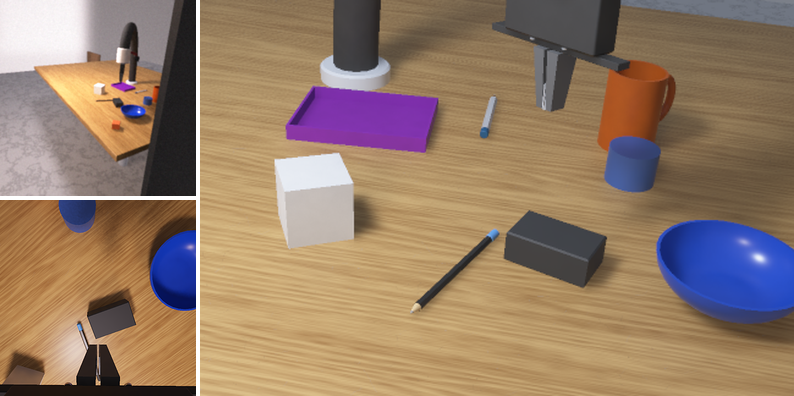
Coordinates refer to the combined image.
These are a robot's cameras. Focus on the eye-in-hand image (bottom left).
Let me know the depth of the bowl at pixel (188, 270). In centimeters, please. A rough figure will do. Roughly 26cm from the viewpoint.
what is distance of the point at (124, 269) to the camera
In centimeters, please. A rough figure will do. Close to 26cm.
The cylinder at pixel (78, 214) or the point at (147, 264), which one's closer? The cylinder at pixel (78, 214) is closer.
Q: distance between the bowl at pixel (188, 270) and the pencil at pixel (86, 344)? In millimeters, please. Estimated: 240mm.
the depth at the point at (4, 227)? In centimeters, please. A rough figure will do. 23cm, roughly.
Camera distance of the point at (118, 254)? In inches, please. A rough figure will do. I'd say 10in.
